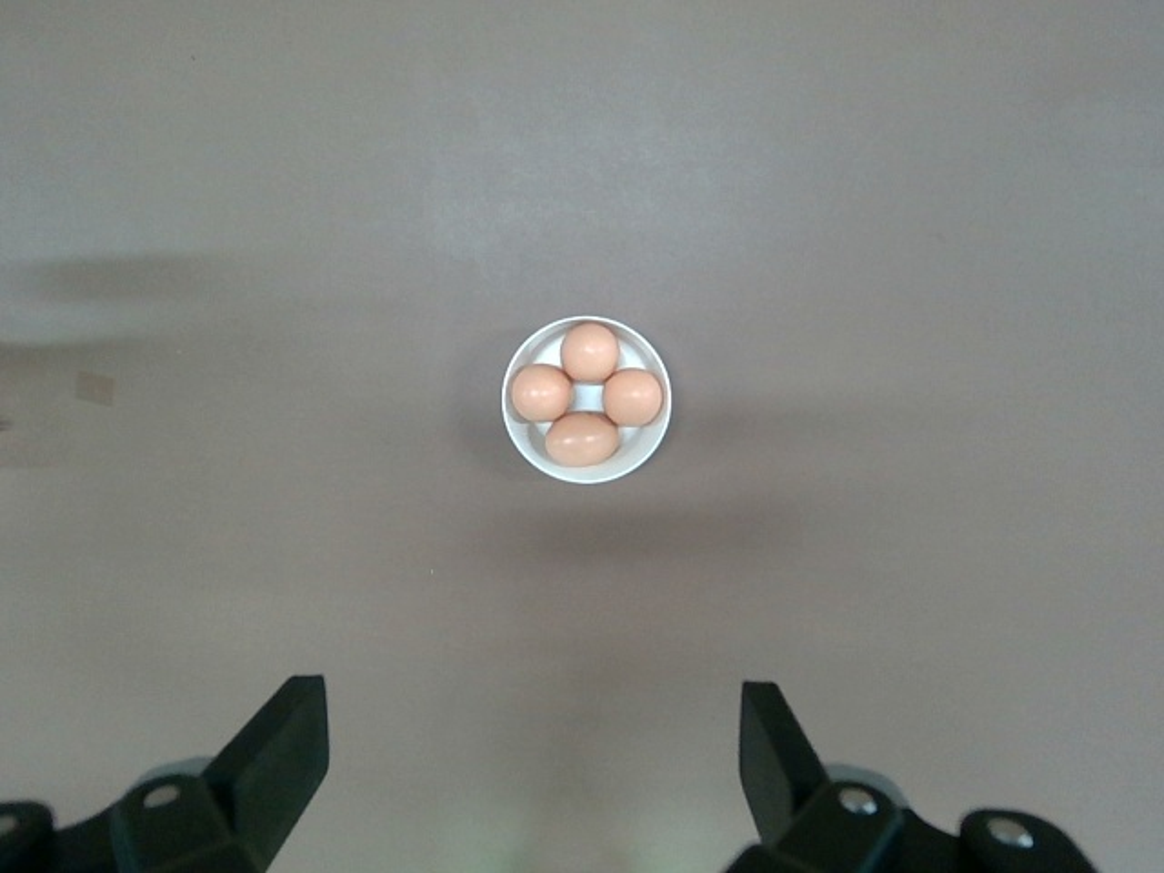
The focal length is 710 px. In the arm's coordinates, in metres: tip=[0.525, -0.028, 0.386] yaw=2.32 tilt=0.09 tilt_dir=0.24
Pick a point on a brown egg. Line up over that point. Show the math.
Brown egg: pixel (584, 437)
Spot straight below the gripper: (586, 430)
Error right in the picture: about -0.001 m
Error up in the picture: about -0.004 m
Picture right, in the arm's axes = (cos(yaw), sin(yaw)) = (cos(2.32), sin(2.32)) = (-0.681, 0.732)
Picture up, in the arm's axes = (-sin(yaw), cos(yaw)) = (-0.732, -0.681)
Move = error right * picture right + error up * picture up = -0.001 * (-0.681, 0.732) + (-0.004) * (-0.732, -0.681) = (0.004, 0.002) m
Goal = tip + move = (0.525, -0.028) + (0.004, 0.002) = (0.529, -0.026) m
Length of the move = sqrt(0.004^2 + 0.002^2) = 0.004 m
Already lined up (within 0.02 m)? 0.004 < 0.02, so yes
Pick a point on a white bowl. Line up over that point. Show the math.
White bowl: pixel (542, 346)
Spot straight below the gripper: (586, 430)
Error right in the picture: about -0.033 m
Error up in the picture: about 0.059 m
Picture right, in the arm's axes = (cos(yaw), sin(yaw)) = (cos(2.32), sin(2.32)) = (-0.681, 0.732)
Picture up, in the arm's axes = (-sin(yaw), cos(yaw)) = (-0.732, -0.681)
Move = error right * picture right + error up * picture up = -0.033 * (-0.681, 0.732) + 0.059 * (-0.732, -0.681) = (-0.021, -0.064) m
Goal = tip + move = (0.525, -0.028) + (-0.021, -0.064) = (0.504, -0.092) m
Length of the move = sqrt((-0.021)^2 + (-0.064)^2) = 0.067 m
Already lined up (within 0.02 m)? 0.067 >= 0.02, so no
